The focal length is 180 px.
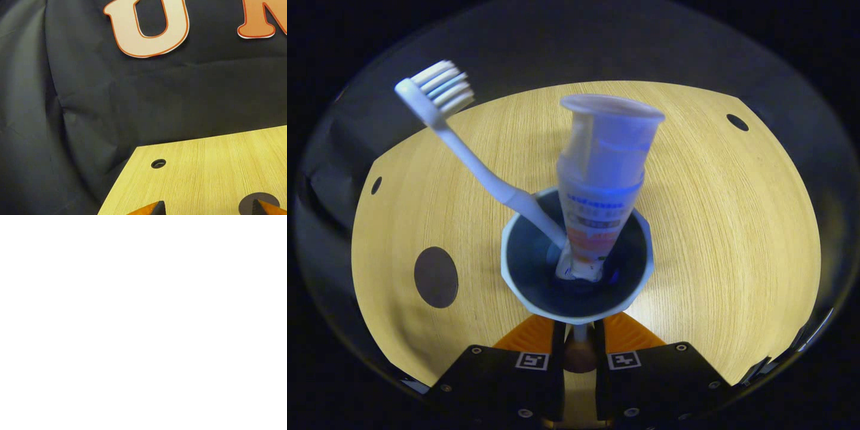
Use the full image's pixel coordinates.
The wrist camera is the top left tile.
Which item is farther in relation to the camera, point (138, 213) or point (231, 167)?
point (231, 167)

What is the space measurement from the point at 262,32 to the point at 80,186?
0.909 meters

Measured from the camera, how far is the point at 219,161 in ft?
1.590

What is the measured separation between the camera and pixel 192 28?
0.511m

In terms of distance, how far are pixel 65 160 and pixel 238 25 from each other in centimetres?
79.4

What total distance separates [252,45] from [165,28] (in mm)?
298

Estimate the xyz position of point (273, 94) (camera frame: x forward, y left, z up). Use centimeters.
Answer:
(49.5, -44.9, 6.9)

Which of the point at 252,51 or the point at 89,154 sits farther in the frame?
the point at 89,154

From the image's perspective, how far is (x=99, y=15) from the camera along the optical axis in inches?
24.24

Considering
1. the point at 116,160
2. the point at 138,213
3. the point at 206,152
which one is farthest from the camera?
the point at 116,160

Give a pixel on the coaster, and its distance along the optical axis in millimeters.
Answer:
(247, 208), 278 millimeters

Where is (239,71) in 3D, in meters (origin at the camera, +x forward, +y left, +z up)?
(0.512, -0.308, 0.148)

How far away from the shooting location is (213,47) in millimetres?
513

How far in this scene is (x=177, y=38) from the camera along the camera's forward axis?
54.4 cm

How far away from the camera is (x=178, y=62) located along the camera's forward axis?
1.878 ft

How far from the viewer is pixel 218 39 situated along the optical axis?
1.628ft

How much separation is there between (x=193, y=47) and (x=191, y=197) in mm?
517

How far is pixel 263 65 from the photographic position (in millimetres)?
471
